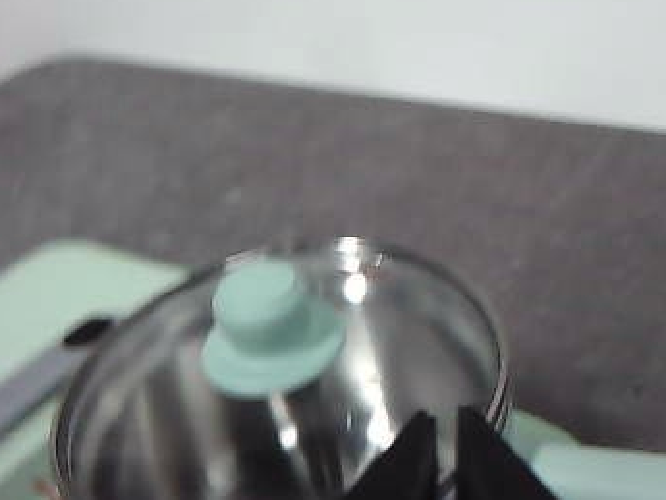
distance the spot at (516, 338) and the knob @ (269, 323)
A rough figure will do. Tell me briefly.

About 280 millimetres apart.

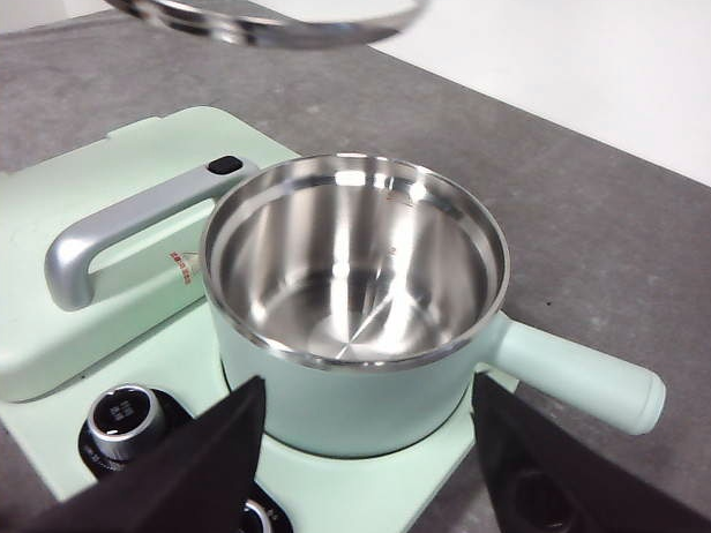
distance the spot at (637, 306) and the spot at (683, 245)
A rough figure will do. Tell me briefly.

About 120 millimetres apart.

